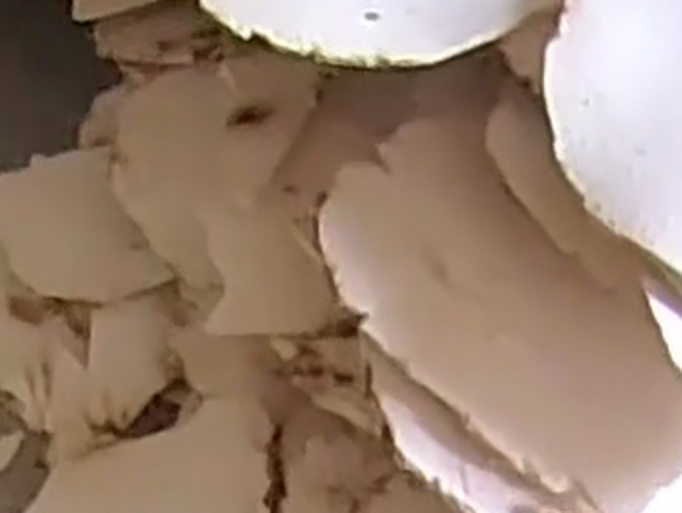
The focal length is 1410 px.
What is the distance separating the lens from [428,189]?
43.2cm

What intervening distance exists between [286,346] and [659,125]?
5.40 inches

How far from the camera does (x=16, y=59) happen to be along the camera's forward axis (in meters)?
0.637

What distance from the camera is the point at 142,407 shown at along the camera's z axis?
0.502 meters

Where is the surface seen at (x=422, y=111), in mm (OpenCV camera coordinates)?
(27, -48, 465)

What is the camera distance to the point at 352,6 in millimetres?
427

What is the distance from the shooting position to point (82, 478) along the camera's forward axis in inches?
18.59

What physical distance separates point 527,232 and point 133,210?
0.526ft

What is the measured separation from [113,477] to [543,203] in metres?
0.173

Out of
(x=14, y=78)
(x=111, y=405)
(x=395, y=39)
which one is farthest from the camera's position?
(x=14, y=78)

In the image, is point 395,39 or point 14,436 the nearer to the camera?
point 395,39

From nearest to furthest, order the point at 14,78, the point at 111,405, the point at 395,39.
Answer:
the point at 395,39 < the point at 111,405 < the point at 14,78

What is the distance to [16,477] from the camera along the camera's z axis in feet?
1.619

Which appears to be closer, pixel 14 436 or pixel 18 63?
pixel 14 436

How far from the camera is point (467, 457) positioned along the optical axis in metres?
0.385

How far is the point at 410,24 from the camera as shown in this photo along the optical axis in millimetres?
423

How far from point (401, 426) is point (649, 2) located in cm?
15.0

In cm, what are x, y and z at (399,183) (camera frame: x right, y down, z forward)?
(1.8, -2.2, 43.5)

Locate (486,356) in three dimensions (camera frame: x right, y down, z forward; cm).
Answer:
(4.1, 2.8, 39.8)

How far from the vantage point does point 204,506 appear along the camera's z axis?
1.495 ft

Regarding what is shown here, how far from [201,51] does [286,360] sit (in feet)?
0.484

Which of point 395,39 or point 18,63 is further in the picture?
point 18,63

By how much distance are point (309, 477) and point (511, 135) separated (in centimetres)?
13.0
